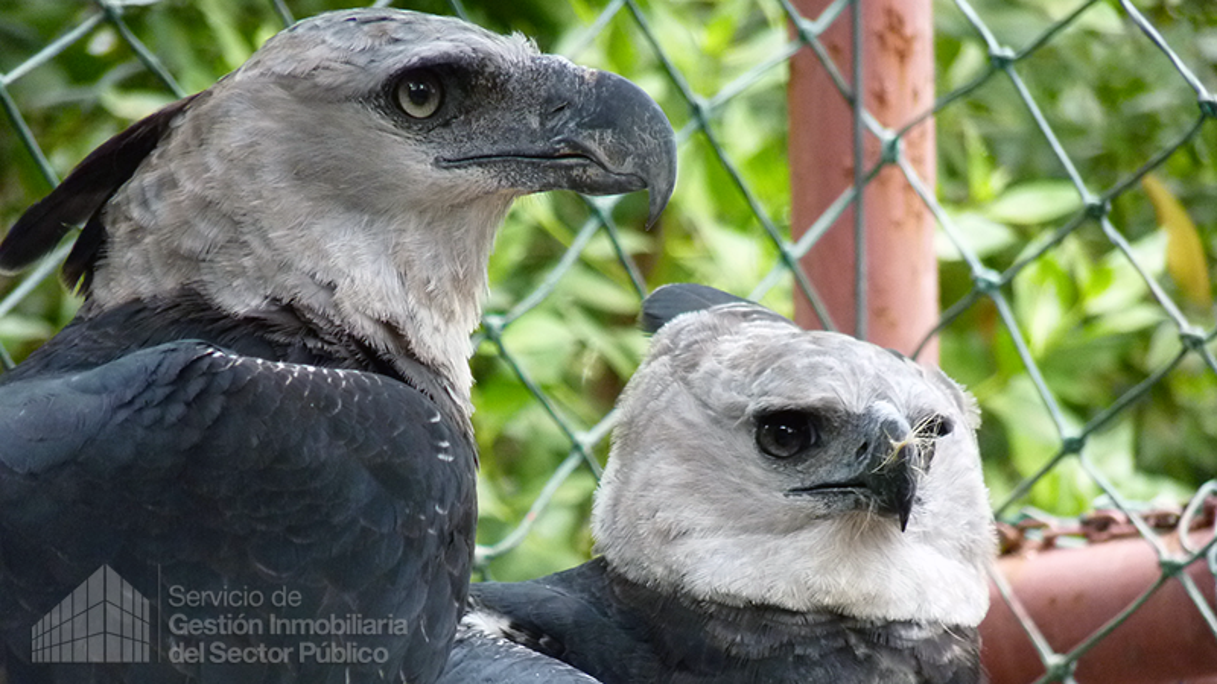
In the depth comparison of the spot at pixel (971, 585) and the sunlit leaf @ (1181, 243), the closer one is the spot at pixel (971, 585).
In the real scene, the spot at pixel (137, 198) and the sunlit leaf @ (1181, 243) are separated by 62.6cm, point to point.
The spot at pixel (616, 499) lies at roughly 81.2cm from the camera.
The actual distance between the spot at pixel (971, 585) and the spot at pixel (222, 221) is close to 29.3cm.
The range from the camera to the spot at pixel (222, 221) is 70.4cm.
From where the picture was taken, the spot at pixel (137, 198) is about 71.8cm away.
